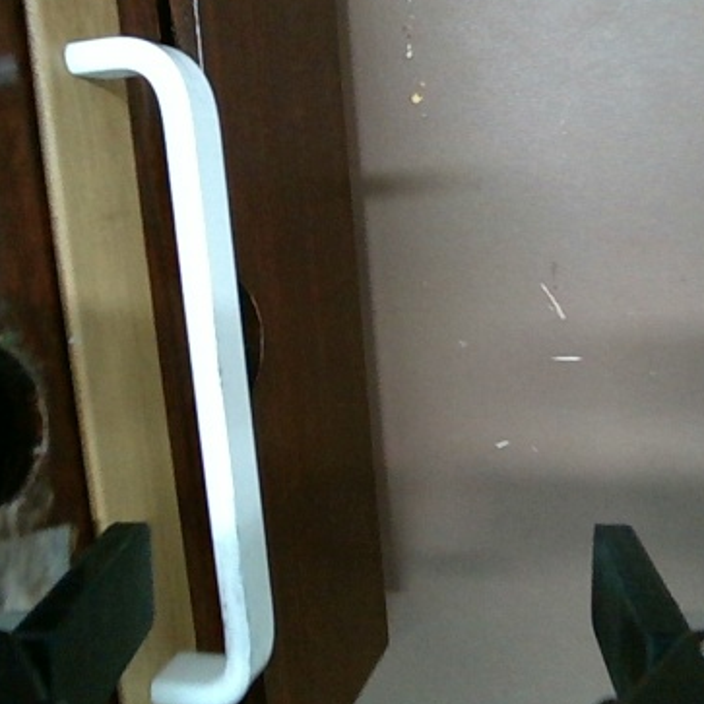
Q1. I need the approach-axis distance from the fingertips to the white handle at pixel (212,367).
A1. about 0.009 m

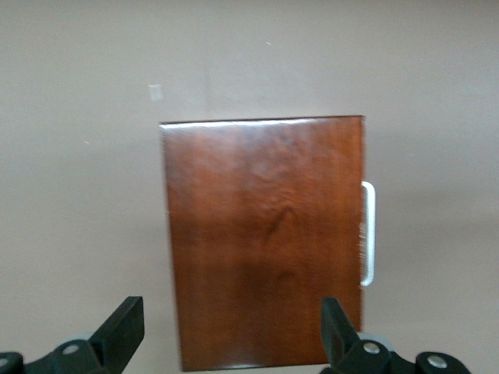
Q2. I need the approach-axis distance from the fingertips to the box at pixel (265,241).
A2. about 0.232 m

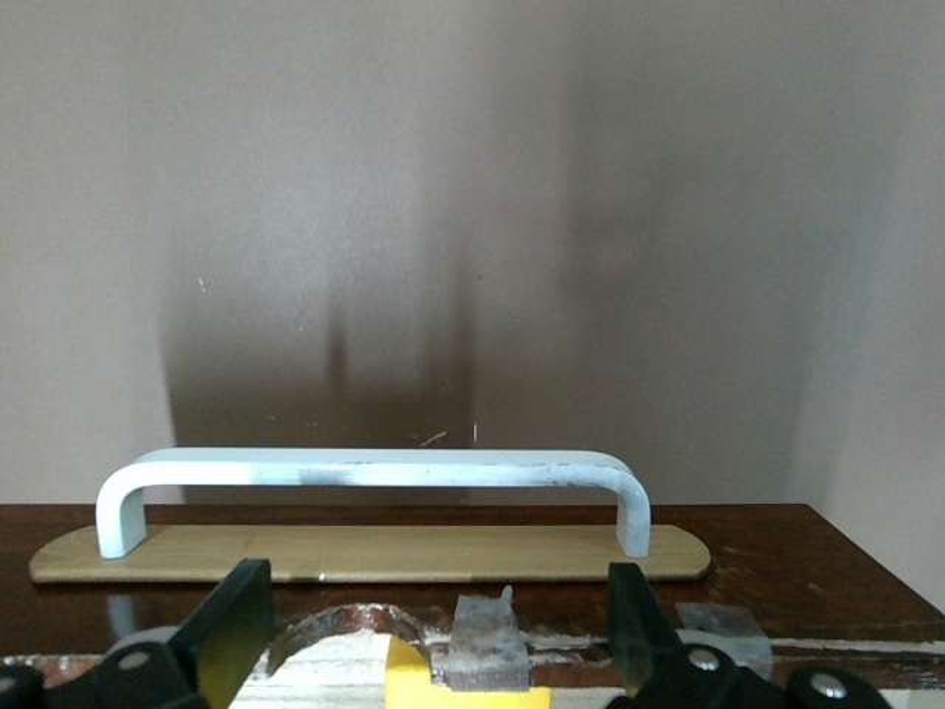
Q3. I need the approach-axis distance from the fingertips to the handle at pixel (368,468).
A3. about 0.028 m

